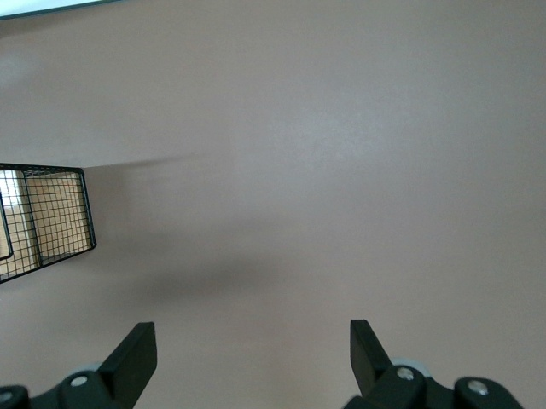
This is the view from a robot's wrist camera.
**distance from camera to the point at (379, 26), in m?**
0.583

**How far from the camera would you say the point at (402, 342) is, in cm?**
63.9

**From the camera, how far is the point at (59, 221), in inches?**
22.8

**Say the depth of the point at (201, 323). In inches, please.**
25.6

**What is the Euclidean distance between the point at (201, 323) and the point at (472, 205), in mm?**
563

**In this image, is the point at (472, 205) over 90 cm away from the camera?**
No.

